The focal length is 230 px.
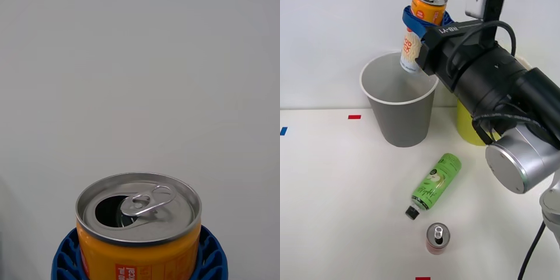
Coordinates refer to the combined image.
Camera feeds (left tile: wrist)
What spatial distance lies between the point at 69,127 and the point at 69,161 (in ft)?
0.22

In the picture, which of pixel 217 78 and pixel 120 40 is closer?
pixel 217 78

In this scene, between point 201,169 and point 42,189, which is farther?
point 42,189

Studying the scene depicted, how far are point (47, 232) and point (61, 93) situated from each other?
0.34m

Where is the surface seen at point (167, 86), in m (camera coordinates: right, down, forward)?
(0.033, -0.066, 0.284)

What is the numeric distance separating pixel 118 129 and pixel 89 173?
0.11 meters

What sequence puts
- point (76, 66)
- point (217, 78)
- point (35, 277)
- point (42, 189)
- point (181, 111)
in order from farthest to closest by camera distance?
point (35, 277) > point (42, 189) > point (76, 66) > point (181, 111) > point (217, 78)

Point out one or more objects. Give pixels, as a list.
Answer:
- can [140,241]

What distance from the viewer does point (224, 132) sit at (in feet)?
0.87

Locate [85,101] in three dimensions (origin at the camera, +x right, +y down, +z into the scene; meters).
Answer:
(-0.084, -0.060, 0.356)

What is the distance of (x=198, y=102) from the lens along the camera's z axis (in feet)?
0.89

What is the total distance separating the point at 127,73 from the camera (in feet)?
1.00

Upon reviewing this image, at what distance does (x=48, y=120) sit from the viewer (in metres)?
0.41

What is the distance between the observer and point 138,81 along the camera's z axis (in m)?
0.30

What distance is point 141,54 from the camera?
0.934 feet

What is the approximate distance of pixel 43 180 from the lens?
47.3 centimetres

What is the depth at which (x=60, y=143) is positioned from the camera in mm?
412

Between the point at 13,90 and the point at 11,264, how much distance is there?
59.0 centimetres
